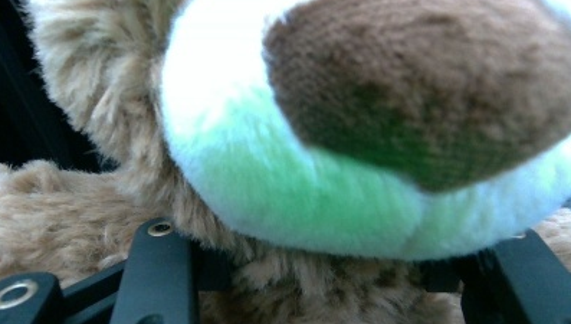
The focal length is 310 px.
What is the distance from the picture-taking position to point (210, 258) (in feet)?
0.240

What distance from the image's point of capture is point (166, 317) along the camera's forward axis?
0.053 m

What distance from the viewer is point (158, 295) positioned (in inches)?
2.24

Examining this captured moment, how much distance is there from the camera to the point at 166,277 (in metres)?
0.061

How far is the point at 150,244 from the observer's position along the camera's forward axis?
2.78 inches

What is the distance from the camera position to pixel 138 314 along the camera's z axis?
2.09 inches
